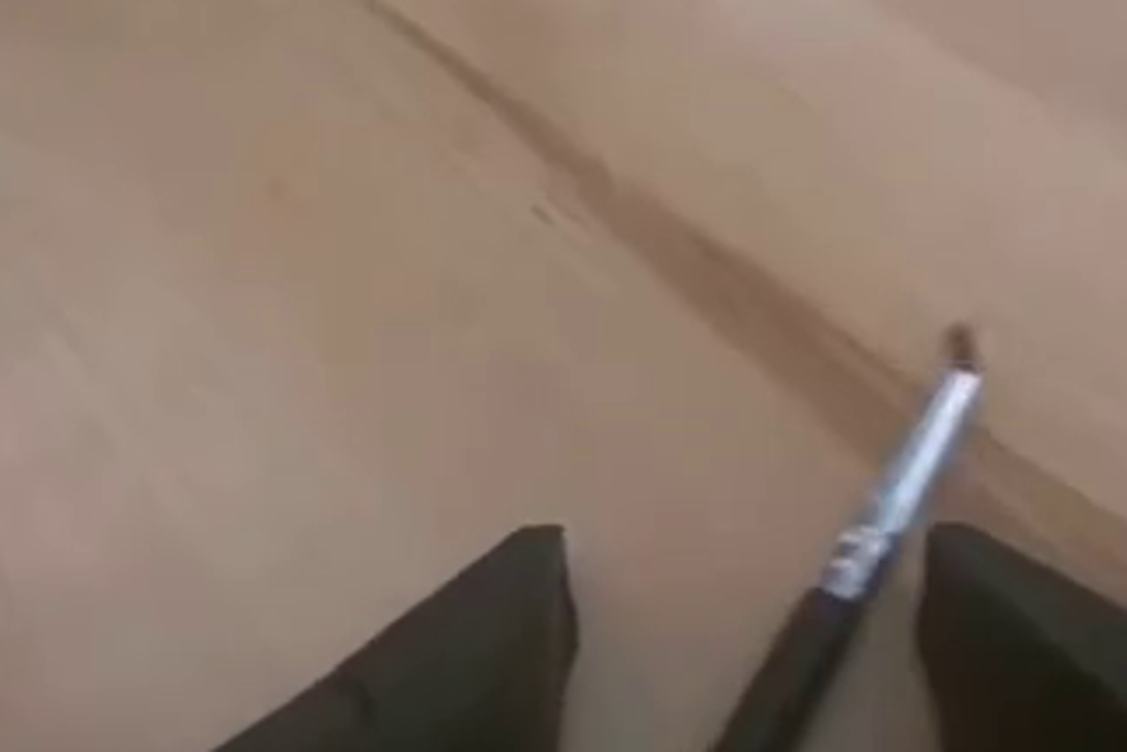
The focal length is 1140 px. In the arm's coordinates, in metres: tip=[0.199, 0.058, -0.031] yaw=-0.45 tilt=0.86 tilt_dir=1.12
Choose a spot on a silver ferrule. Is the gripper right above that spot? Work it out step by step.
Silver ferrule: pixel (883, 522)
Where the gripper would land: (753, 574)
Gap right in the picture ≈ 0.012 m
Gap up in the picture ≈ 0.003 m
Picture right, in the arm's axes = (cos(yaw), sin(yaw)) = (cos(-0.45), sin(-0.45)) = (0.900, -0.435)
Picture up, in the arm's axes = (-sin(yaw), cos(yaw)) = (0.435, 0.900)
Move = gap right × picture right + gap up × picture up = 0.012 × (0.900, -0.435) + 0.003 × (0.435, 0.900) = (0.012, -0.003) m
Goal = tip + move = (0.199, 0.058) + (0.012, -0.003) = (0.211, 0.055) m
Length of the move = √(0.012² + (-0.003)²) = 0.012 m
Lined up (within 0.02 m)? 0.012 < 0.02, so yes
